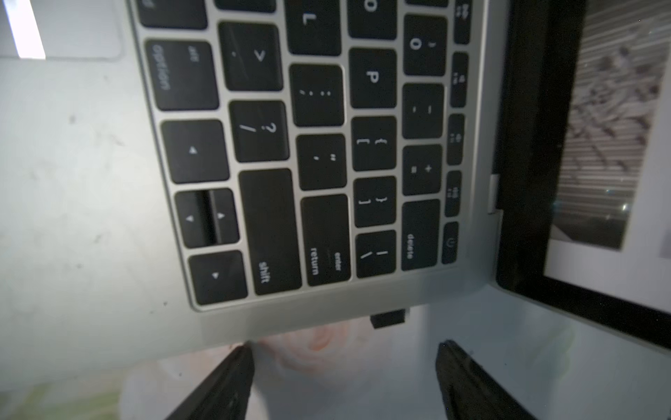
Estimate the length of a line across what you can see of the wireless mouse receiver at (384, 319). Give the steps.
Actual size ~ 1.7 cm
Edges: (371, 322), (405, 315)
Apparent size = sqrt((405 - 371)**2 + (322 - 315)**2) = 35 px
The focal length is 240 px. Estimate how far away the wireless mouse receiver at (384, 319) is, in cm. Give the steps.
Distance = focal length * actual size / apparent size = 240 * 1.7 / 35 = 11.7 cm
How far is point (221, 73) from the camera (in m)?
0.07
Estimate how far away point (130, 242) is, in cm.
7.3
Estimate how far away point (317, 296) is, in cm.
9.2
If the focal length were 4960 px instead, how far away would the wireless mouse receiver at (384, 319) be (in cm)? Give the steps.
Distance = focal length * actual size / apparent size = 4960 * 1.7 / 35 = 240.9 cm
